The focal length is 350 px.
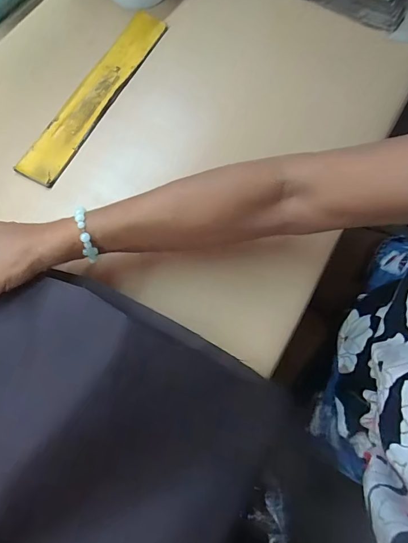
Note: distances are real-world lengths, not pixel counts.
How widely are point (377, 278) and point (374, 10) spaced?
0.345 m

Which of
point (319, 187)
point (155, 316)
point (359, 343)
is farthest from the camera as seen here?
point (359, 343)

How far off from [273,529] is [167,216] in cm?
68.5

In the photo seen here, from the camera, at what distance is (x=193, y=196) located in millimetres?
273

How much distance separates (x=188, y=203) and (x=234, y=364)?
139 millimetres

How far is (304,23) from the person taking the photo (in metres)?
0.473

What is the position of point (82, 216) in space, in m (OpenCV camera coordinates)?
(-0.098, -0.046, 0.268)

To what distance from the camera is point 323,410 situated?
18.33 inches

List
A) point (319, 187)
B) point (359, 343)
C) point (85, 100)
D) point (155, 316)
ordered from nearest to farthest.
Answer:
point (319, 187) → point (155, 316) → point (85, 100) → point (359, 343)

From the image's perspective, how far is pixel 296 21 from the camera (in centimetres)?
47.5

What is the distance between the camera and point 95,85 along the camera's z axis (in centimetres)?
39.0

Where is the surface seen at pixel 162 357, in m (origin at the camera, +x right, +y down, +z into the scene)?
(-0.035, 0.065, 0.287)

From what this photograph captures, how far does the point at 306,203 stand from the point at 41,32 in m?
0.383

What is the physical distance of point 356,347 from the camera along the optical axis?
1.430ft

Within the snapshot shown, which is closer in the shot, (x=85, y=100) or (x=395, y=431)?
(x=395, y=431)

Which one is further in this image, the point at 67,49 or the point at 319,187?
the point at 67,49

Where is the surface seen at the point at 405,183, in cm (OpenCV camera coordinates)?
(12.7, -5.9, 23.4)

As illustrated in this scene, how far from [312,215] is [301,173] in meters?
0.034

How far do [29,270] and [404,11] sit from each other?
1.770 feet

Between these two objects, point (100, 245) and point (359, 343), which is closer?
point (100, 245)

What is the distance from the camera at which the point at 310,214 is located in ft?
0.916

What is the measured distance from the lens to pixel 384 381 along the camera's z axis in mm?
311

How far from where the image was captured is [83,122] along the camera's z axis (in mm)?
377
